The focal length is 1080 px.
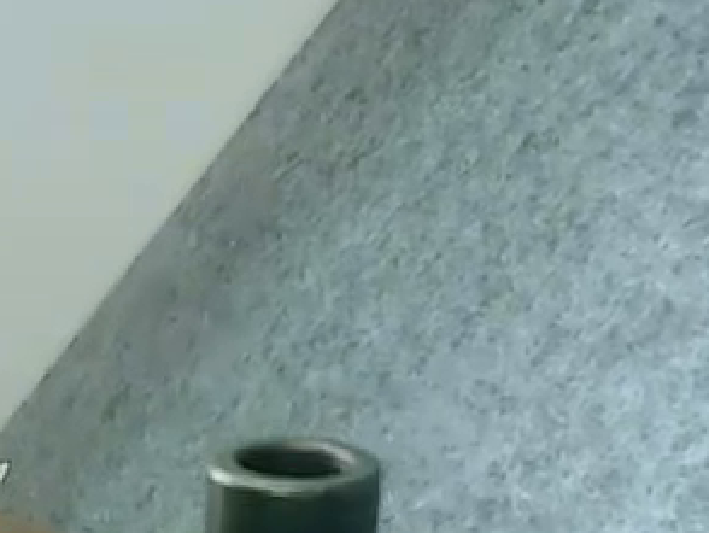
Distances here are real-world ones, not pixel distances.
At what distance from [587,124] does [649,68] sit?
0.020 metres

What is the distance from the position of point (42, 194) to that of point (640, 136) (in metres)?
0.255

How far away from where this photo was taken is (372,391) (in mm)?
298

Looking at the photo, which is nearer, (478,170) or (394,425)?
(394,425)

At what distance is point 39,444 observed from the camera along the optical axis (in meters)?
0.441

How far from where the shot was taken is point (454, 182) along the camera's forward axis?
12.55 inches

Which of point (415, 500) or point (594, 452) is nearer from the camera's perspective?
point (594, 452)

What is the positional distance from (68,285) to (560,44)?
9.40 inches

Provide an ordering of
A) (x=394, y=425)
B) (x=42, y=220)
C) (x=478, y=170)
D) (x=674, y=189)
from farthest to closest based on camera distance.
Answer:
(x=42, y=220) → (x=478, y=170) → (x=394, y=425) → (x=674, y=189)

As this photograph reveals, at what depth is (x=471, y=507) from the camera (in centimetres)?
24.7

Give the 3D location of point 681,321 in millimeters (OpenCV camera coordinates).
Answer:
(69, 12, 231)

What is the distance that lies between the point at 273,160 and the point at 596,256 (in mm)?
178

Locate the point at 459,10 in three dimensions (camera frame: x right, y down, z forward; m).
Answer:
(0.034, -0.083, 0.365)

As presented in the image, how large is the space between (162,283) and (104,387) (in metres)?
0.047

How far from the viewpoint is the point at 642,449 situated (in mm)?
221

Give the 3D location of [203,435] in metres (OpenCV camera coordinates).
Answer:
(-0.049, 0.055, 0.352)

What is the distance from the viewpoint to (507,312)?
0.274 m

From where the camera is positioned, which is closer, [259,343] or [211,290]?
[259,343]

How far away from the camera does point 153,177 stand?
447 millimetres

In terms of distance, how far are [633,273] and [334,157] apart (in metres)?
0.153

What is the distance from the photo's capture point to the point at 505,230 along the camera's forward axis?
11.47 inches

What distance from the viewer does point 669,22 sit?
0.284m

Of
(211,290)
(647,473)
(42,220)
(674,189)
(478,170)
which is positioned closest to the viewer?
(647,473)
